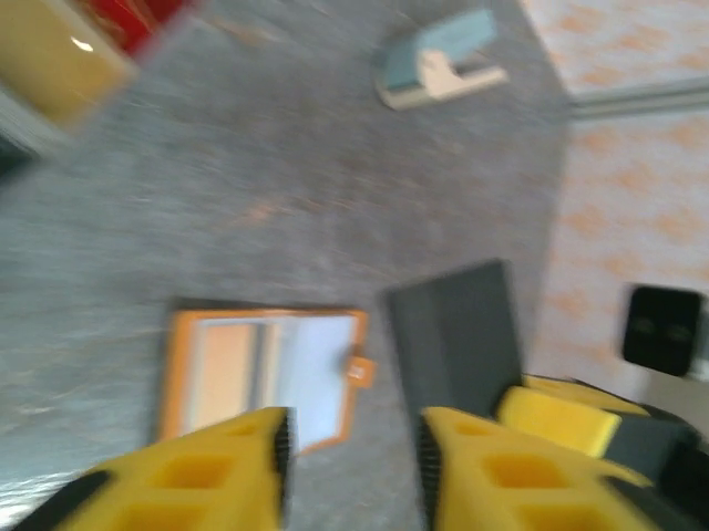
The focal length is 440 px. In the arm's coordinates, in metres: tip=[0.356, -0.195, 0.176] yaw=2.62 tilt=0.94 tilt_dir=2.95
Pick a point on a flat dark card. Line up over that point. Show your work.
Flat dark card: pixel (454, 332)
Where the gripper would land: (72, 307)
Error right in the image ≈ 0.077 m
Error up in the image ≈ -0.003 m
Image right, in the arm's axes = (cos(yaw), sin(yaw)) = (cos(2.62), sin(2.62)) = (-0.867, 0.498)
Image up, in the arm's axes = (-sin(yaw), cos(yaw)) = (-0.498, -0.867)
Move = error right × image right + error up × image up = 0.077 × (-0.867, 0.498) + (-0.003) × (-0.498, -0.867) = (-0.065, 0.041) m
Target = tip + move = (0.356, -0.195) + (-0.065, 0.041) = (0.291, -0.154) m
Distance to move = √((-0.065)² + 0.041²) = 0.077 m
Lined up before the move (within 0.02 m)? 0.077 ≥ 0.02, so no
